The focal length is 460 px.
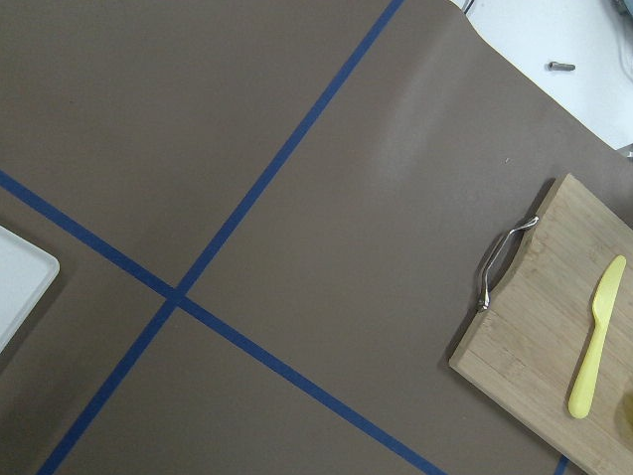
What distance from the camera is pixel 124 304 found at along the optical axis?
368 mm

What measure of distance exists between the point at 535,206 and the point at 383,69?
0.212m

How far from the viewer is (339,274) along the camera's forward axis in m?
0.417

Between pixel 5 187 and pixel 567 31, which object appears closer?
pixel 5 187

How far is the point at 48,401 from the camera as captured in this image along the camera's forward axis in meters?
0.345

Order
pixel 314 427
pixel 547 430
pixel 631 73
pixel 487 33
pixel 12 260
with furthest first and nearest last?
pixel 631 73 > pixel 487 33 > pixel 547 430 > pixel 314 427 > pixel 12 260

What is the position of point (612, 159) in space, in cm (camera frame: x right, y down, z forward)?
(33.3, -8.8, 51.9)

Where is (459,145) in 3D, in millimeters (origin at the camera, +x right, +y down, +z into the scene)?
(145, -93, 469)

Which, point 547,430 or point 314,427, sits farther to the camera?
point 547,430

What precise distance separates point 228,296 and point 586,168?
409mm

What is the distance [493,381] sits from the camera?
1.400 ft

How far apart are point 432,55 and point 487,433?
14.83 inches

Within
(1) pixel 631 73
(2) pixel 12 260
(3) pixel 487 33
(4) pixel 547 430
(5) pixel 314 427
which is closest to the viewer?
(2) pixel 12 260

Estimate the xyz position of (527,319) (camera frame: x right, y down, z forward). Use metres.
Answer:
(0.203, 0.079, 0.444)

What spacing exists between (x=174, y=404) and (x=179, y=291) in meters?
0.090

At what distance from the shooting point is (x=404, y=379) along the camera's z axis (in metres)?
0.420

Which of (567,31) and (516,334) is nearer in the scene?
(516,334)

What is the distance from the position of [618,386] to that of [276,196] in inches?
15.35

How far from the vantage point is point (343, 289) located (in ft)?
1.366

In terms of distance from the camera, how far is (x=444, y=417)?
1.392ft

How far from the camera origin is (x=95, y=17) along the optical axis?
39.3 centimetres

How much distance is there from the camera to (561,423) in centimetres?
43.9

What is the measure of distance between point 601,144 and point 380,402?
379 mm
